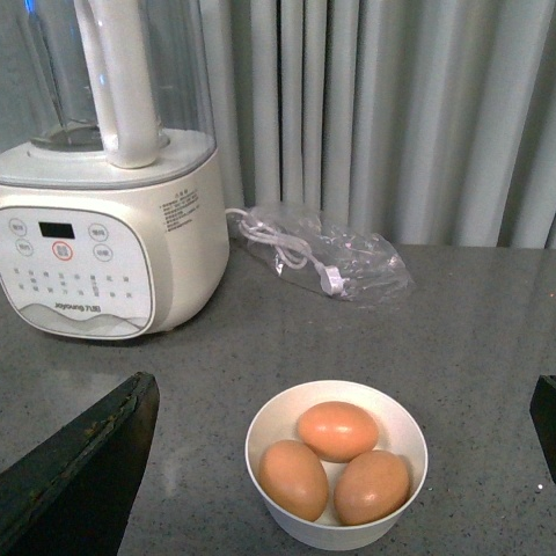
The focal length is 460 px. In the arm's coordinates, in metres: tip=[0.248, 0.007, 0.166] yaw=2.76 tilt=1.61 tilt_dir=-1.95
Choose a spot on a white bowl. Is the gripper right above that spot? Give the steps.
White bowl: pixel (275, 510)
Where the gripper would land: below the picture
Gap right in the picture ≈ -0.029 m
Gap up in the picture ≈ 0.101 m
Picture right, in the arm's axes = (cos(yaw), sin(yaw)) = (cos(2.76), sin(2.76)) = (-0.928, 0.372)
Picture up, in the arm's axes = (-sin(yaw), cos(yaw)) = (-0.372, -0.928)
Move = gap right · picture right + gap up · picture up = -0.029 · (-0.928, 0.372) + 0.101 · (-0.372, -0.928) = (-0.011, -0.105) m
Target = tip + move = (0.248, 0.007) + (-0.011, -0.105) = (0.237, -0.098) m
Distance to move = √((-0.011)² + (-0.105)²) = 0.106 m
Lined up (within 0.02 m)? 0.106 ≥ 0.02, so no
